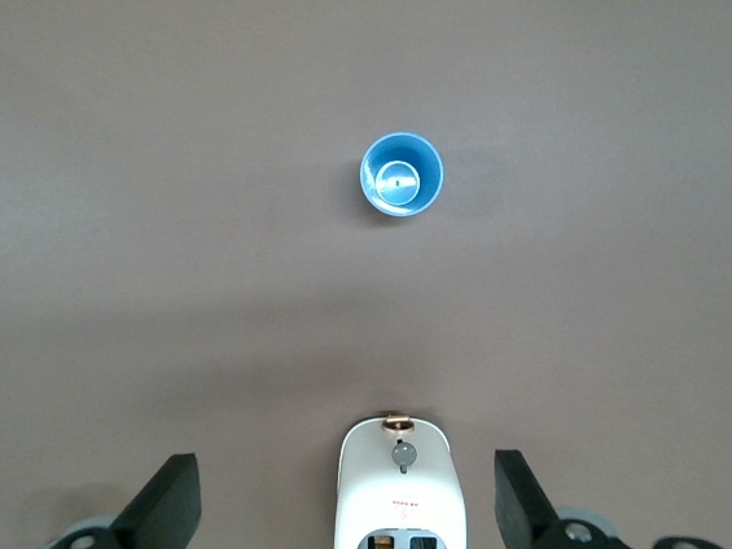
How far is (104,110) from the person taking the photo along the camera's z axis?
1.974ft

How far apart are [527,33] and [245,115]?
1.136ft

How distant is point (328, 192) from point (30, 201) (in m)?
0.363

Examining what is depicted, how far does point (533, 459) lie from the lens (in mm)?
636

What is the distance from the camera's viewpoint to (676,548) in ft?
0.312

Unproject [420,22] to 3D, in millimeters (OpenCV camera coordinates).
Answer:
(64, -294, 582)

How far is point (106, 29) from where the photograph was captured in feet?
1.939

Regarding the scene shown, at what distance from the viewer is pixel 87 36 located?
23.33 inches

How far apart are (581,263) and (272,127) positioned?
408 mm

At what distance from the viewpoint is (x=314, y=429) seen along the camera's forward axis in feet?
2.094

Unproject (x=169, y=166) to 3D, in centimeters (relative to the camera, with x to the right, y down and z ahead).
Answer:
(-23.6, -13.0, 60.7)

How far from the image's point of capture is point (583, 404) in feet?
2.053

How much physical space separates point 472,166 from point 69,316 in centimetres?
53.1

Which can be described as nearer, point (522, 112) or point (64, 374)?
point (522, 112)

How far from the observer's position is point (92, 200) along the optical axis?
61.4 cm

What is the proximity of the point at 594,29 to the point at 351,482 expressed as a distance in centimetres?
58.1

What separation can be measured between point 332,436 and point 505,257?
315 mm

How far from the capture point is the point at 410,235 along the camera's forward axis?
1.999 ft

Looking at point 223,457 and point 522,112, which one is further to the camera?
point 223,457

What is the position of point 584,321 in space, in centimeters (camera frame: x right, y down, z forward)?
(27.3, 5.9, 61.5)

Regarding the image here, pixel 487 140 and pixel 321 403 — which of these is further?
pixel 321 403
